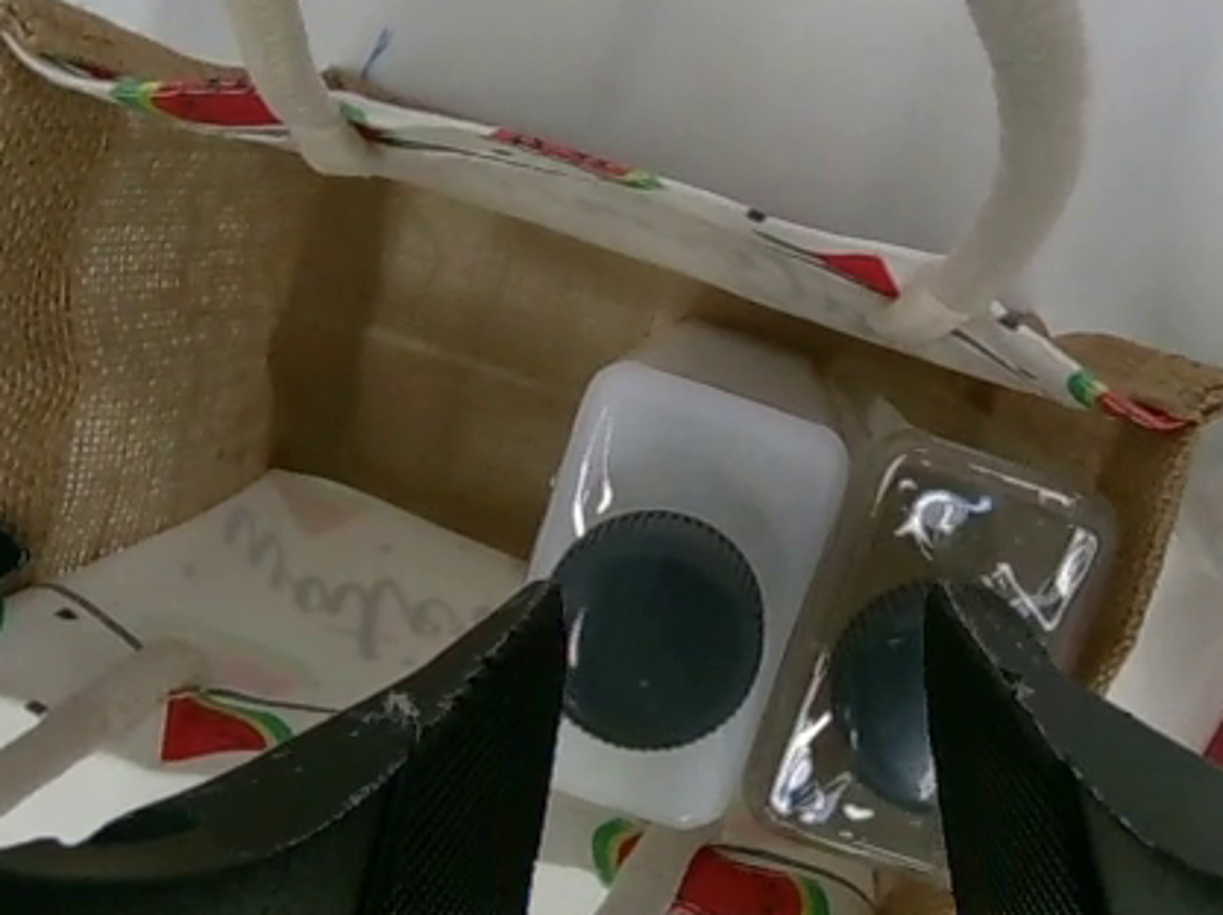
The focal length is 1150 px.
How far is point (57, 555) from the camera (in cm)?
23.8
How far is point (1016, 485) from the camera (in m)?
0.189
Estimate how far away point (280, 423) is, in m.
0.314
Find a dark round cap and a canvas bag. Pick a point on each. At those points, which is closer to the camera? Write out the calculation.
Dark round cap: at (661, 599), depth ≈ 17.5 cm
Canvas bag: at (186, 312), depth ≈ 25.2 cm
Compare the depths: 17.5 < 25.2
Closer: dark round cap
